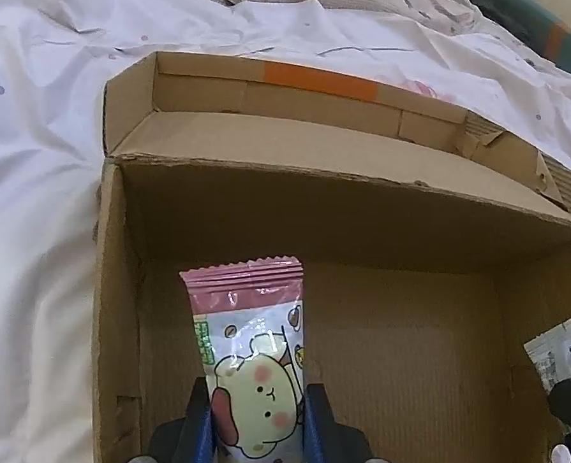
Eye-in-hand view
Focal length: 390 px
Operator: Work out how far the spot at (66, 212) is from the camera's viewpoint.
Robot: 26.9 cm
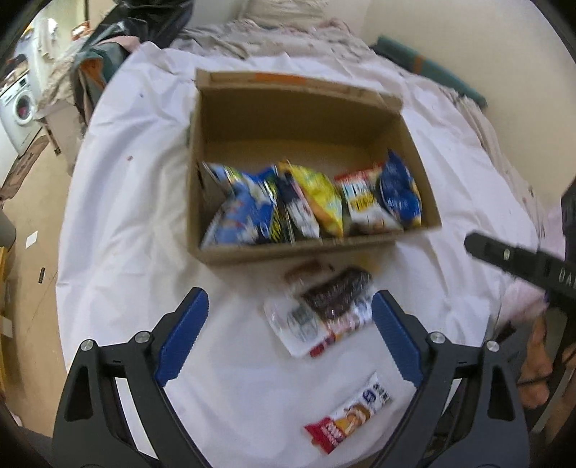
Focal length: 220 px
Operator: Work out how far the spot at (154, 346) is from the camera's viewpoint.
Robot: 6.1 cm
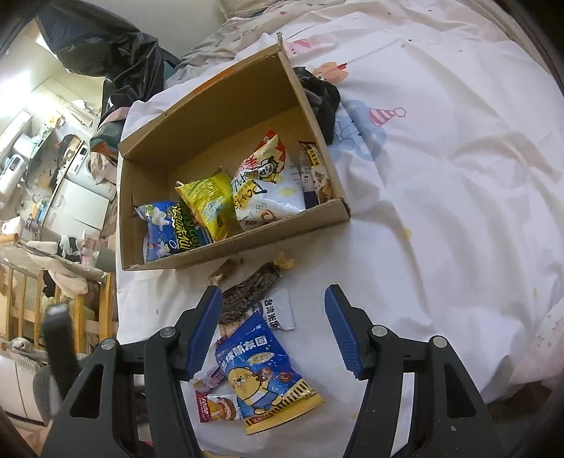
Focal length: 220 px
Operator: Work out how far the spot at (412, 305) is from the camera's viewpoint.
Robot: 15.0 cm
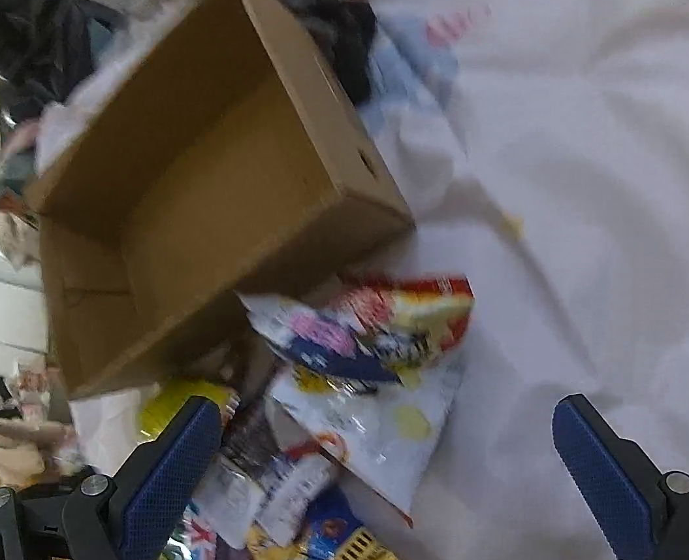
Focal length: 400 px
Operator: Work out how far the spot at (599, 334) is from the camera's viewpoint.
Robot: 14.4 cm
